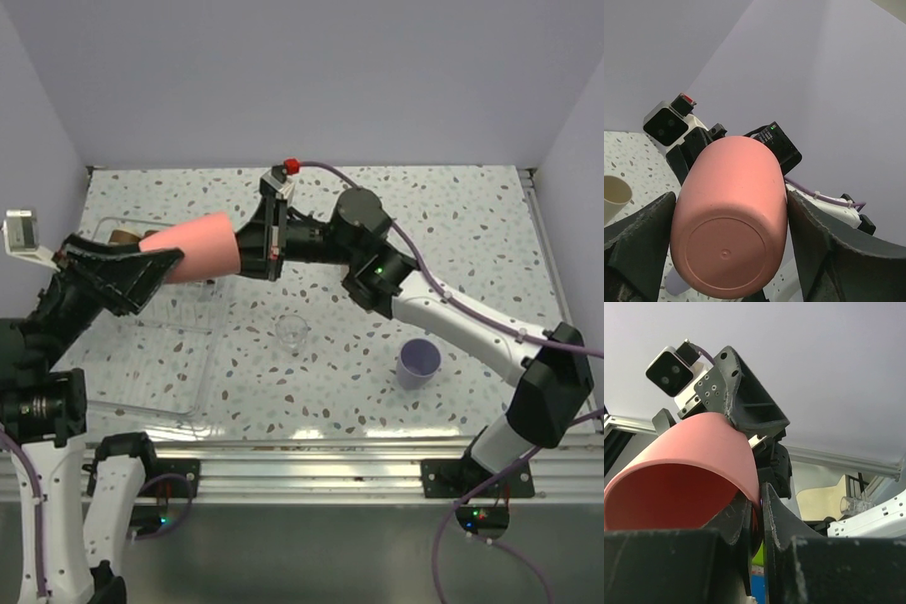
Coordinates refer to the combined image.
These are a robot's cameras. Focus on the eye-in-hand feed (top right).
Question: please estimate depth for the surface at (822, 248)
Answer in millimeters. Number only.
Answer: 77

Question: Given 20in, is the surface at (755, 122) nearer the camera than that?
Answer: No

